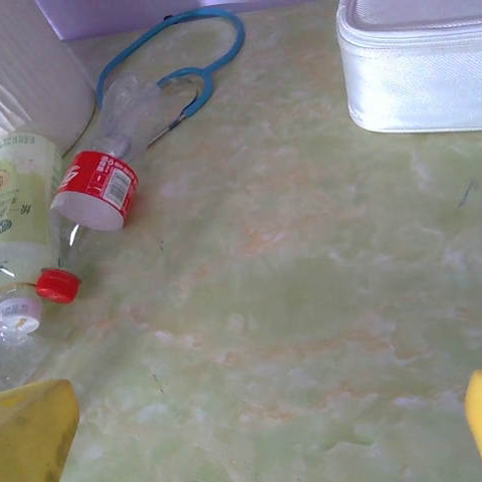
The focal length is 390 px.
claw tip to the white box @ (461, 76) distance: 27.5 cm
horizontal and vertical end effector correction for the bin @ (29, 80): 23.4 cm to the left; 5.6 cm up
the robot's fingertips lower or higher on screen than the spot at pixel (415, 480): higher
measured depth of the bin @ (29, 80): 38.5 cm
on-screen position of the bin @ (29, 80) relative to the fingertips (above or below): above
